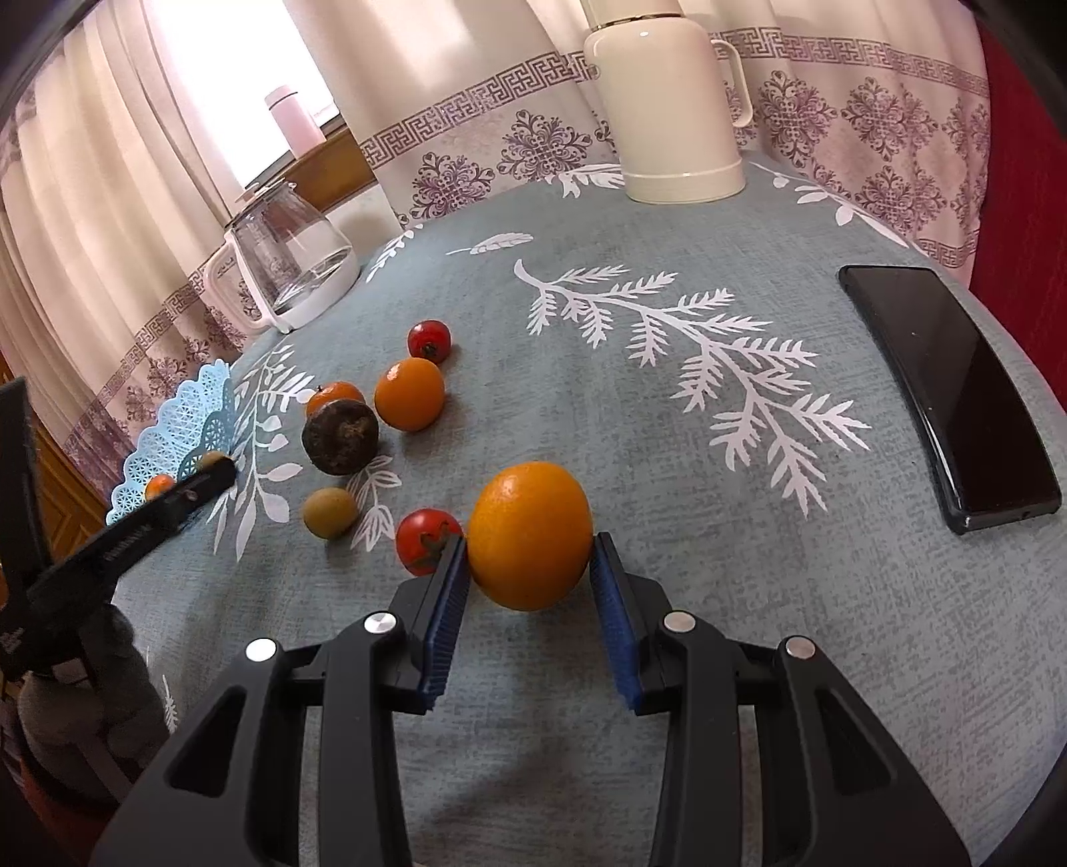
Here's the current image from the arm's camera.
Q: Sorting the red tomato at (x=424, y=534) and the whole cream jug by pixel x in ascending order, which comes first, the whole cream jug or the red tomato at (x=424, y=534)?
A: the red tomato
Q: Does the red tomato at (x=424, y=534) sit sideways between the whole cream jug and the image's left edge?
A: yes
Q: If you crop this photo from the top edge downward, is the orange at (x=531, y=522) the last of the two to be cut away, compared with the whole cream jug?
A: yes
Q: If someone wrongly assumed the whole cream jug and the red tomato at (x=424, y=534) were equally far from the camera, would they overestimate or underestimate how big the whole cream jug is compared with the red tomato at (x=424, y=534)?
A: underestimate
